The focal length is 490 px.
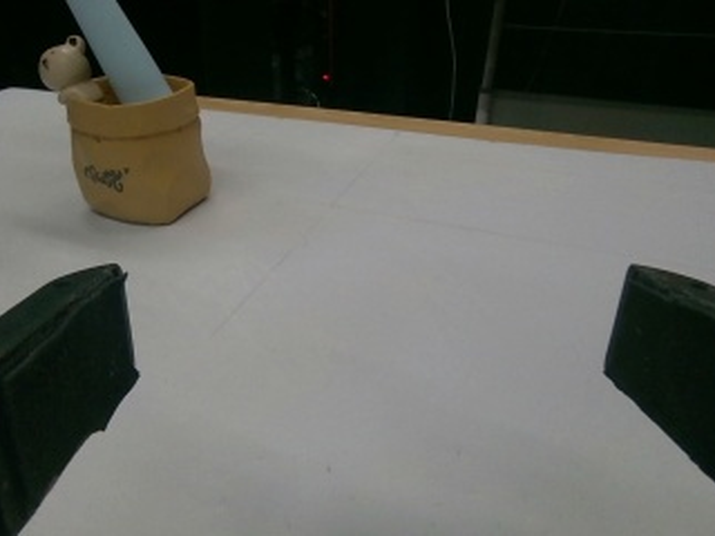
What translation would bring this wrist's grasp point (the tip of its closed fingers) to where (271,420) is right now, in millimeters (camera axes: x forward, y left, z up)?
(66, 34, -50)

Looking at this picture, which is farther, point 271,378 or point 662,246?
point 662,246

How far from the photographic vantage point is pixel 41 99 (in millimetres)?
543

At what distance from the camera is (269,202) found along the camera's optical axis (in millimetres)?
324

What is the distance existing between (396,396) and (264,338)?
0.065 metres

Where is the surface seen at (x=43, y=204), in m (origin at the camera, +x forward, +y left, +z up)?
(0.324, 0.219, 0.045)

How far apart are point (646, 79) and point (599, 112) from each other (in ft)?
0.468

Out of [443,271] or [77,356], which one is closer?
[77,356]

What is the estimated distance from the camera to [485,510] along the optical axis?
0.153m

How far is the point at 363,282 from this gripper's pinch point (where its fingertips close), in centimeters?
13.7

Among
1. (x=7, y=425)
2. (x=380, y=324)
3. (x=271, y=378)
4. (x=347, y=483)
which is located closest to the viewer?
(x=7, y=425)

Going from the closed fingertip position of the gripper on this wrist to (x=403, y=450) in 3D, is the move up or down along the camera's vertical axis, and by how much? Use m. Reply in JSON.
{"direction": "down", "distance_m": 0.057}

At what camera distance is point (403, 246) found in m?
0.277

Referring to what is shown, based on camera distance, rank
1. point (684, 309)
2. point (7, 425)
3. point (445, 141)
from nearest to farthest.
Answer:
1. point (7, 425)
2. point (684, 309)
3. point (445, 141)

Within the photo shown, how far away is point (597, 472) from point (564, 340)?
0.063 metres

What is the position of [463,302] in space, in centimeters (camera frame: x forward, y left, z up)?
(23.6, -5.0, -1.7)

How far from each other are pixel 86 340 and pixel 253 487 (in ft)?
0.347

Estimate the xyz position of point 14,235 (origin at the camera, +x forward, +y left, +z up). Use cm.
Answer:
(28.9, 21.4, 2.0)

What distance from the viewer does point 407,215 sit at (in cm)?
30.6

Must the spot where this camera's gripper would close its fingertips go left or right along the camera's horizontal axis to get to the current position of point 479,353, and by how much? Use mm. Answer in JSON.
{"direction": "right", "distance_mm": 49}

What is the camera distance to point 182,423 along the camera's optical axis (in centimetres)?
17.7

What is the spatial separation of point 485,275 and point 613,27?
59.13 inches

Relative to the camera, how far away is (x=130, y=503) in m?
0.152

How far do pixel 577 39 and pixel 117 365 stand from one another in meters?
1.690

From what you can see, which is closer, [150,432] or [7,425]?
[7,425]

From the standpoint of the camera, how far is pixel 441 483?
0.524 feet

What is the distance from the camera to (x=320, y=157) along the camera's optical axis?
1.267 feet
